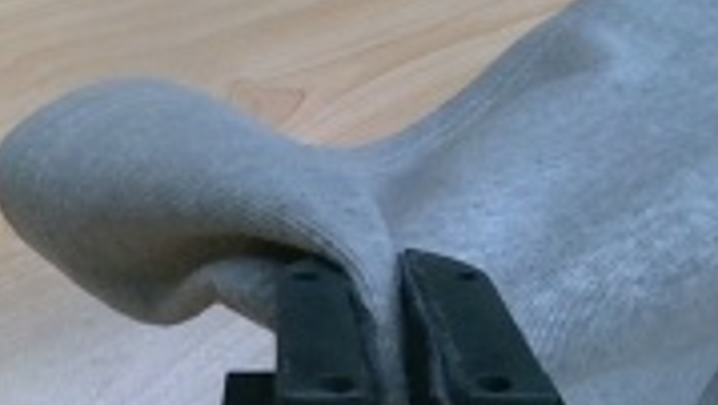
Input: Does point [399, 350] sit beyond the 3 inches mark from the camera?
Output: yes
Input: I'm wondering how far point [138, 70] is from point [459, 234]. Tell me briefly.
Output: The distance separating point [459, 234] and point [138, 70] is roughly 8.6 inches.
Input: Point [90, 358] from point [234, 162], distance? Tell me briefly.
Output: Point [234, 162] lies at a distance from point [90, 358] of about 5.6 inches.
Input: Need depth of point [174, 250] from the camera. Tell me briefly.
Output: The z-distance from the camera to point [174, 250] is 5.4 inches.
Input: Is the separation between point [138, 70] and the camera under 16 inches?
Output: yes
